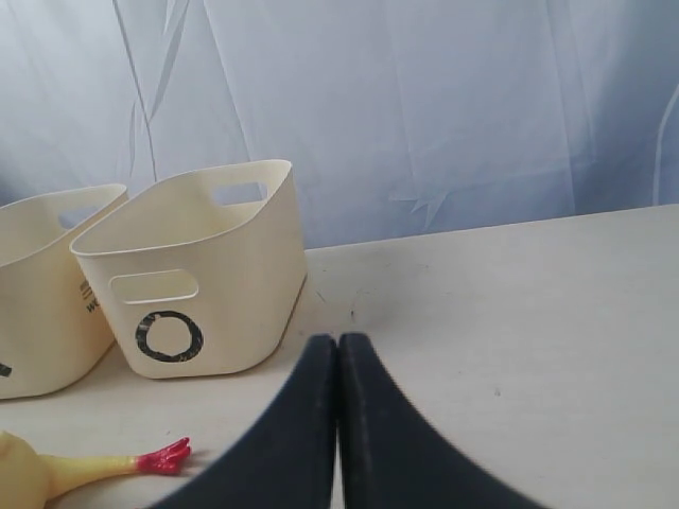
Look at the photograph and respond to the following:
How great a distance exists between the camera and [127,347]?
0.49 meters

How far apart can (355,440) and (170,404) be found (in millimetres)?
446

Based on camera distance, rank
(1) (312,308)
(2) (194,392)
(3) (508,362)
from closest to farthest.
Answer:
(3) (508,362)
(2) (194,392)
(1) (312,308)

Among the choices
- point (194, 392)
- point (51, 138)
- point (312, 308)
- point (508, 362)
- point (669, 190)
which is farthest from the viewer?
point (51, 138)

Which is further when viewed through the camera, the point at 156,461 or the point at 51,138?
the point at 51,138

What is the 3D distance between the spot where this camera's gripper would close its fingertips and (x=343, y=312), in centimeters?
45.2

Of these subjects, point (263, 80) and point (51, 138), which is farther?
point (51, 138)

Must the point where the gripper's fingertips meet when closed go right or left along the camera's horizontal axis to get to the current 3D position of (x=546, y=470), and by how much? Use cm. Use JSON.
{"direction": "right", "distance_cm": 13.8}

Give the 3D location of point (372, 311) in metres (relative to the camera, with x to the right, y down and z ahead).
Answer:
(0.038, 0.084, 0.560)

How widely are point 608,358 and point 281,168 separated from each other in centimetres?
38.7

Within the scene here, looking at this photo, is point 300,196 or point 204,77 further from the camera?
point 300,196

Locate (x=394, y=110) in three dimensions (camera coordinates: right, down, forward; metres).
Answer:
(0.083, -0.179, 0.771)

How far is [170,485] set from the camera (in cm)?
38.8

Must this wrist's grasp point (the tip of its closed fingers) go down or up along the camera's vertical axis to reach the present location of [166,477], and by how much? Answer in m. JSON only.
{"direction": "down", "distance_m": 0.153}

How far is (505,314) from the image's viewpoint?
0.51 m

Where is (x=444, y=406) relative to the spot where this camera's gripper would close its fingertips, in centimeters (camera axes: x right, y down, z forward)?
(8.4, 10.5, 29.3)

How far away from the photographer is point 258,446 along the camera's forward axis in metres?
0.07

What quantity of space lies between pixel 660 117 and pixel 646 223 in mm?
192

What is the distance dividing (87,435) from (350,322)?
0.26 meters

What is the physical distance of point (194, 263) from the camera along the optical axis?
1.422 feet

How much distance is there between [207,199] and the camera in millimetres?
673

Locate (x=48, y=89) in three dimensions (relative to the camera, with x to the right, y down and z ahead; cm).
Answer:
(-46.0, -22.7, 83.9)

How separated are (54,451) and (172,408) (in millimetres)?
99

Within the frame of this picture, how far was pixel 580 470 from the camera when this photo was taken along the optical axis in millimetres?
341

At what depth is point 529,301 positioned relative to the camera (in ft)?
1.72

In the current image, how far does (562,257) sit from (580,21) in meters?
0.32

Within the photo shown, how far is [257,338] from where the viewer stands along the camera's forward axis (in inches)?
19.38
